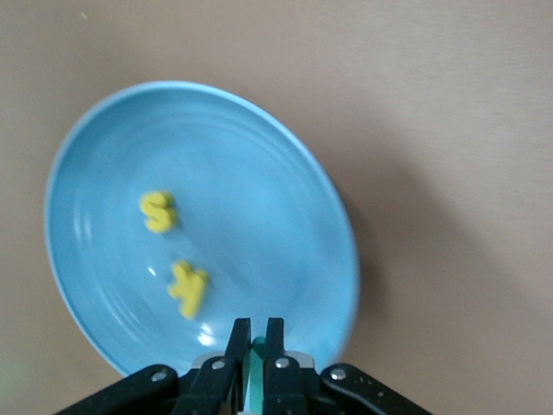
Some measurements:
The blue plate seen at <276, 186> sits 184 millimeters from the camera.
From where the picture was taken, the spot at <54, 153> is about 231 millimeters away.
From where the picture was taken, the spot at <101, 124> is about 189 millimeters away.
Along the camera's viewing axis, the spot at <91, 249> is 224 millimeters out.
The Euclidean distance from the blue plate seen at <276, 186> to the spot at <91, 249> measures 137 millimeters.
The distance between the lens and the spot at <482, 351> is 177 millimeters.
